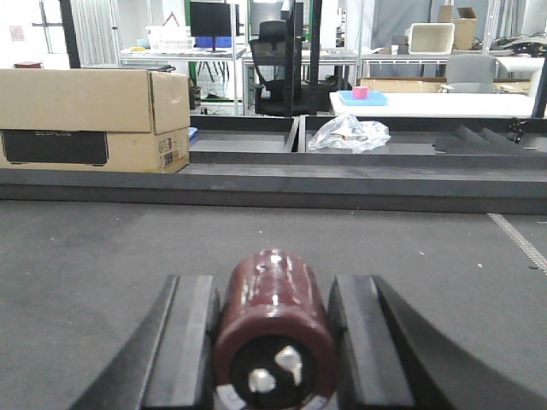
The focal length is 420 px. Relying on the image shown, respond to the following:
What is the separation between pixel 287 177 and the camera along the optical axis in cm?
89.5

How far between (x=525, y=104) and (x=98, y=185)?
1.868 m

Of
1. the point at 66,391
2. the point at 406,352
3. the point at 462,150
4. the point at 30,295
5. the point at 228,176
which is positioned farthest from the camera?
the point at 462,150

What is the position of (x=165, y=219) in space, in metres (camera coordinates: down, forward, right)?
(0.058, 0.887, -0.225)

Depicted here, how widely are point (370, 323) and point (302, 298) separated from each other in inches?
0.63

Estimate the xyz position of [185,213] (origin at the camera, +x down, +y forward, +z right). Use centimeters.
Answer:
(4.9, 90.7, -18.8)

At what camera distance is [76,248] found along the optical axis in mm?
781

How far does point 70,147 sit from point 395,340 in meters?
0.983

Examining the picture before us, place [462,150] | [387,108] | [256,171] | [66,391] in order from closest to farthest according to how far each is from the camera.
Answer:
[66,391] → [256,171] → [462,150] → [387,108]

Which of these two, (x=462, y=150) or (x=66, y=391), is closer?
(x=66, y=391)

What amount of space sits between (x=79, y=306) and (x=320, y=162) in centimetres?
67.3

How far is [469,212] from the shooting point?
2.942ft

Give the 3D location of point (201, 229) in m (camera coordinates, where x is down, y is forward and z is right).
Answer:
(0.076, 0.843, -0.142)

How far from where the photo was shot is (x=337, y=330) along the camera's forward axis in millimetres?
95

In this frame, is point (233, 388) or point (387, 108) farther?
point (387, 108)

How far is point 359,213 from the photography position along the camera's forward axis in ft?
2.939

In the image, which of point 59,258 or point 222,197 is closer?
point 59,258

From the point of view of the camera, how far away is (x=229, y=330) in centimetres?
9.1

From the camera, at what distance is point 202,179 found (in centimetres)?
91.6

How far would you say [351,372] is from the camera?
3.15 inches

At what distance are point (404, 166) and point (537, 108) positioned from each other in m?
0.928

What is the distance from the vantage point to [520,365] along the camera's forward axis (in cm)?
52.0
